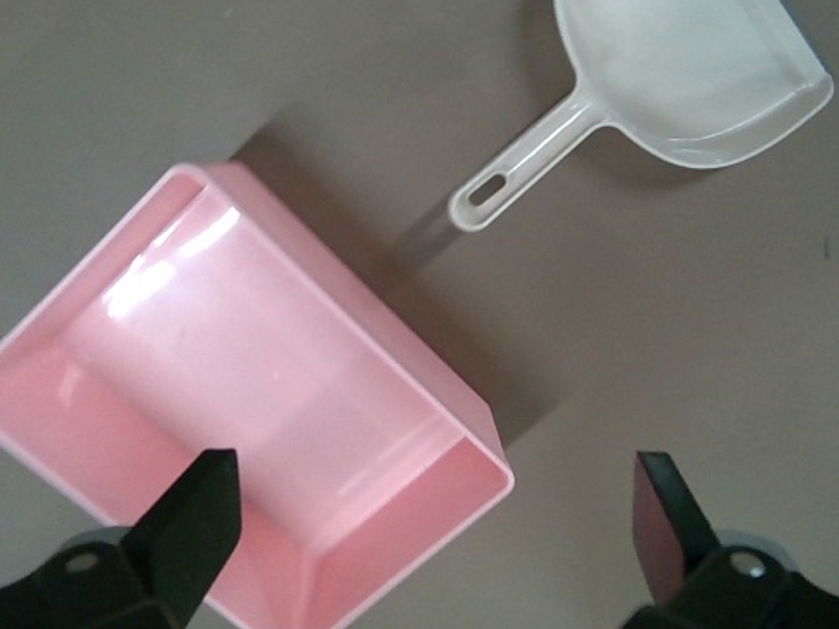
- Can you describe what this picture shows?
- A pink plastic bin and a white dustpan-like scoop lie on a plain grey surface, with two dark gripper fingers at the bottom of the view.
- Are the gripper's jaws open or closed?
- Open
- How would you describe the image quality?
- Slightly soft and grainy, but clear enough
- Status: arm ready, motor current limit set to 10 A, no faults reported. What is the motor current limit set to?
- The motor current limit is set to 10 A.
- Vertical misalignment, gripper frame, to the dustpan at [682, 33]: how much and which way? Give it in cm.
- Up by 18.7 centimetres.
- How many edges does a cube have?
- Twelve edges
